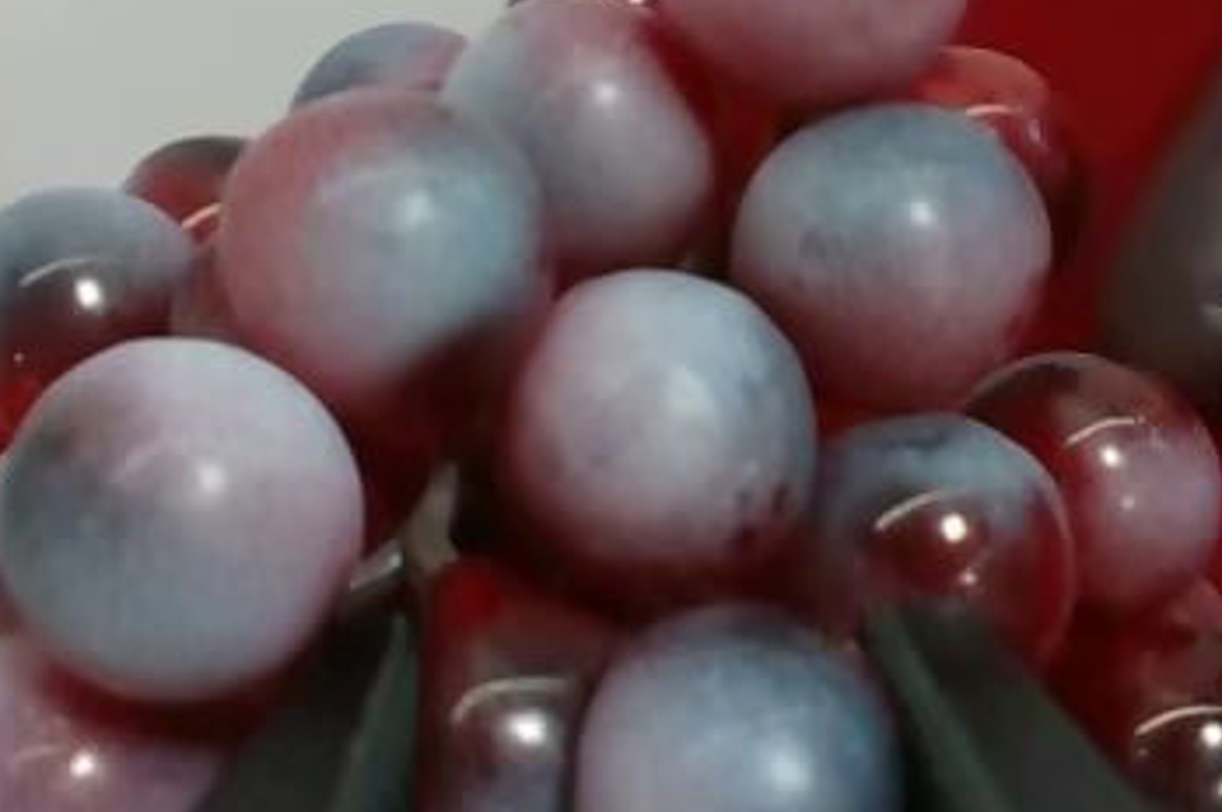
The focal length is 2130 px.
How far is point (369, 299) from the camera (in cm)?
10.6
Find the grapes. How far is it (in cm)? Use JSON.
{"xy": [646, 435], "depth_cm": 10.7}
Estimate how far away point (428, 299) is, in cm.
10.7
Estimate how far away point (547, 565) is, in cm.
11.1
